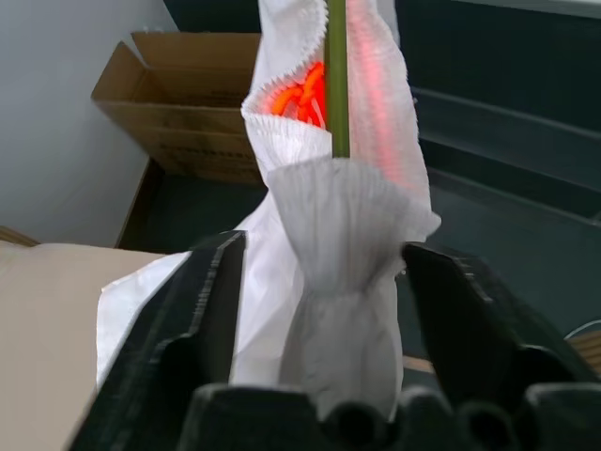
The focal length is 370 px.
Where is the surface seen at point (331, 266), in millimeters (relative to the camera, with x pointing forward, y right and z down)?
(95, 8, 11)

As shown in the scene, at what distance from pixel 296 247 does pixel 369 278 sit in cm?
2.1

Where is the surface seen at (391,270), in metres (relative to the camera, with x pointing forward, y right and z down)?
(0.103, 0.026, 0.013)

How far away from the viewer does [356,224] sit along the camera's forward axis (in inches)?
3.70

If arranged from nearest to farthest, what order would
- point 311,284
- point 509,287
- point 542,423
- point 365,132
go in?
point 542,423 → point 509,287 → point 311,284 → point 365,132

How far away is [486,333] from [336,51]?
92mm

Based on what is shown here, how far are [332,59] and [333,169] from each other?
0.048m

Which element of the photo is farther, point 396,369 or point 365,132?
point 365,132

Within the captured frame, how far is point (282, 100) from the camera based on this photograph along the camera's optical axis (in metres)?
0.143

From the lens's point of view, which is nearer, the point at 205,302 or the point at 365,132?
the point at 205,302

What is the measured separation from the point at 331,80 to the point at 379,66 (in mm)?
42

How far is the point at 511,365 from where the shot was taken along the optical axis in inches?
2.52

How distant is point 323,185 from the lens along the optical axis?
9.1 centimetres

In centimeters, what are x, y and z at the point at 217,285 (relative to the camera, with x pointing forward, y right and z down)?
(7.3, -1.6, 1.2)

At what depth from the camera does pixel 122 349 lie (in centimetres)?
6.3

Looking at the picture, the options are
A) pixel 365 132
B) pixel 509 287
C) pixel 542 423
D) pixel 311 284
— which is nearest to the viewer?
pixel 542 423

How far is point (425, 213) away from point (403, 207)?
11 millimetres

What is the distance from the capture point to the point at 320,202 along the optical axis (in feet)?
0.301

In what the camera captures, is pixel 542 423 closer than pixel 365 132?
Yes

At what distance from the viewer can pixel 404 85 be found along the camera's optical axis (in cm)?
15.1

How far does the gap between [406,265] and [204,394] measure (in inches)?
2.48

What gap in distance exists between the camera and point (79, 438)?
0.176ft

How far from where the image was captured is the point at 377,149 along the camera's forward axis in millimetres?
137
